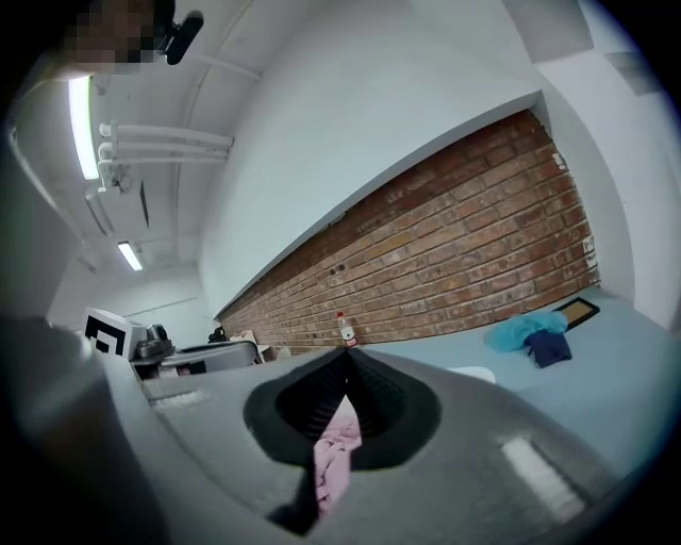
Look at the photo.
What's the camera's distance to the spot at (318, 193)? I'd say 66.5 centimeters.
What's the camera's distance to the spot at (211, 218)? I'd say 189.5 centimeters.
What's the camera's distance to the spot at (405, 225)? I'd say 61.1 centimeters.
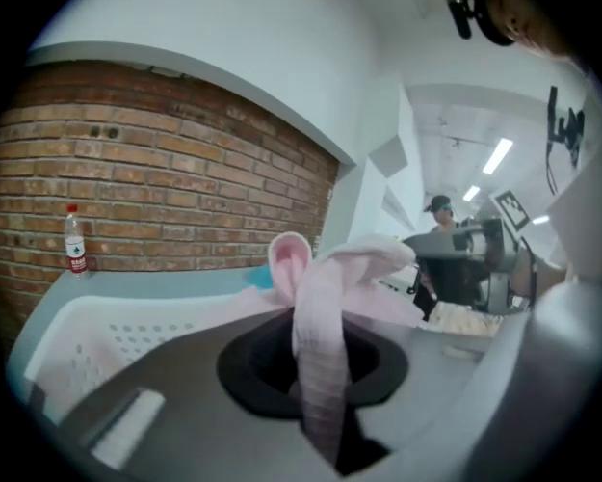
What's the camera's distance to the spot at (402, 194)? I'd say 158.8 centimeters.
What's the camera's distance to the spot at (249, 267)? I'd say 66.5 centimeters.
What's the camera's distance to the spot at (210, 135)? I'd say 38.7 centimeters.
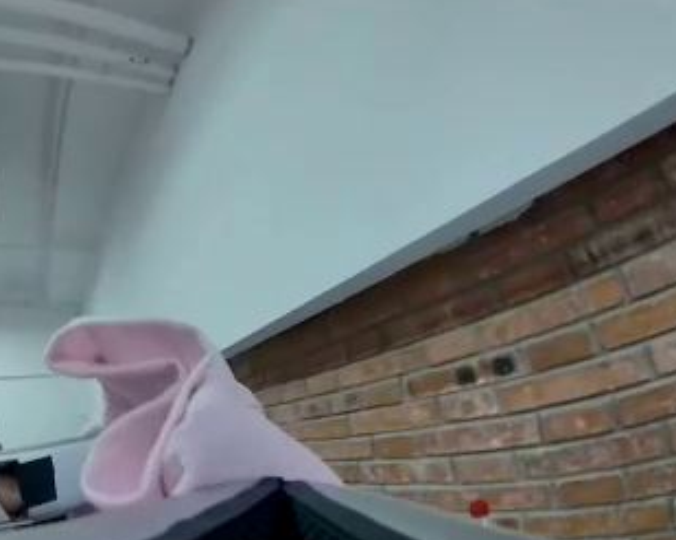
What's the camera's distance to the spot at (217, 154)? I'd say 100.8 centimeters.
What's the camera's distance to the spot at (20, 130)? I'd say 154.8 centimeters.
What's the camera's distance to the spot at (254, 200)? I'd say 83.7 centimeters.
